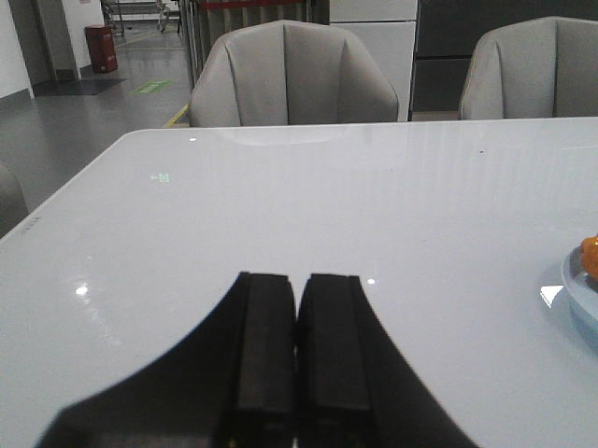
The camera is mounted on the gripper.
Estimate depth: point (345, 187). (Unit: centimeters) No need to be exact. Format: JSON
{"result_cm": 61}
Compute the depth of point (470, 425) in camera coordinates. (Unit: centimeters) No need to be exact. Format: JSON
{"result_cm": 28}
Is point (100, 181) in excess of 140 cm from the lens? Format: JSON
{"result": false}
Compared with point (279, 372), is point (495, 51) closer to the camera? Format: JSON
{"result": false}
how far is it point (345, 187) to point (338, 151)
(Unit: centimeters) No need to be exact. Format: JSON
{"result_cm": 14}
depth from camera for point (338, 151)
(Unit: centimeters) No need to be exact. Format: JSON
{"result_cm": 74}
